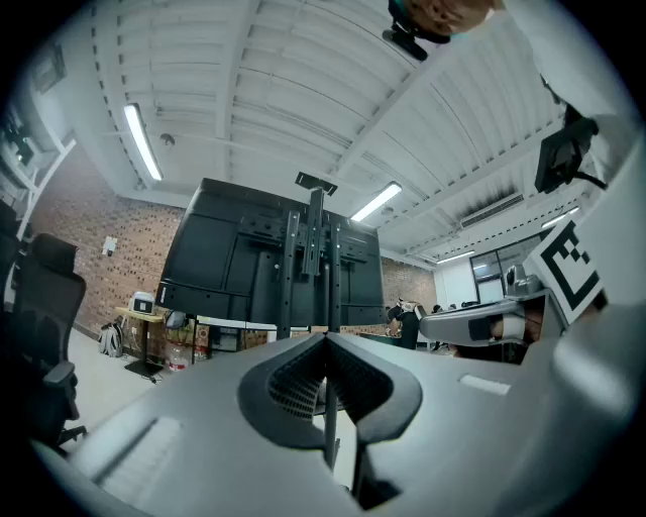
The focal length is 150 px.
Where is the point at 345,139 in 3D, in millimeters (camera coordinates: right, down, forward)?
(284, -1402, 1490)

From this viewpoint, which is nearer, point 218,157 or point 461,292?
point 218,157

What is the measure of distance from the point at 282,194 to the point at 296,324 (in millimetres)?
2341

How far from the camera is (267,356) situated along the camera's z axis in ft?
0.23

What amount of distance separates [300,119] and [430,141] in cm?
153.6

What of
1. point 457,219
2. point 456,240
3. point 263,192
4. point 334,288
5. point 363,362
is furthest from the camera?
point 456,240

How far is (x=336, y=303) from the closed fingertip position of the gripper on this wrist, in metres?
0.51

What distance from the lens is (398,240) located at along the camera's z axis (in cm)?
365.6

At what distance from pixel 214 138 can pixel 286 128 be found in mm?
816

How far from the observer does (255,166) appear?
1.87 metres

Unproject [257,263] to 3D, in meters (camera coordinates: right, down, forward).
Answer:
(-0.272, 0.013, 0.624)

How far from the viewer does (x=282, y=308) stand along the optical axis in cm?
50.6

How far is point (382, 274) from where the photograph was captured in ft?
3.12

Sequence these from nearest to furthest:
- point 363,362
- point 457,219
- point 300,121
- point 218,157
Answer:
1. point 363,362
2. point 300,121
3. point 218,157
4. point 457,219

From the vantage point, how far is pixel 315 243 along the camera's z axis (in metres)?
0.69

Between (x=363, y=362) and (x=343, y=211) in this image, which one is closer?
(x=363, y=362)

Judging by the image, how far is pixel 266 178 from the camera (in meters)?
2.09

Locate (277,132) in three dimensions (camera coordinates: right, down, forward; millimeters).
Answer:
(-510, -1469, 1414)

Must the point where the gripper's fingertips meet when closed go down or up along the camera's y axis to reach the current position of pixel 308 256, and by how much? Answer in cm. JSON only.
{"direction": "up", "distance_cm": 6.6}

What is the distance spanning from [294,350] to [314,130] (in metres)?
2.00

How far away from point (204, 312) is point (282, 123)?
189.8 centimetres

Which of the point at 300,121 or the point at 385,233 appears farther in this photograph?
the point at 385,233

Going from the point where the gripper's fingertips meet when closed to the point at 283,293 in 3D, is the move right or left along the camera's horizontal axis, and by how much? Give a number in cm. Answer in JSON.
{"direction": "left", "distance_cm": 14.4}

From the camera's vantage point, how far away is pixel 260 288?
0.59 meters

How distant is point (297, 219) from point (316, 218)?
0.425ft

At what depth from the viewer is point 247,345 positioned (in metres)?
1.93

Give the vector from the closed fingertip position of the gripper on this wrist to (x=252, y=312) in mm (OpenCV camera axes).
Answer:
(-276, 153, 439)
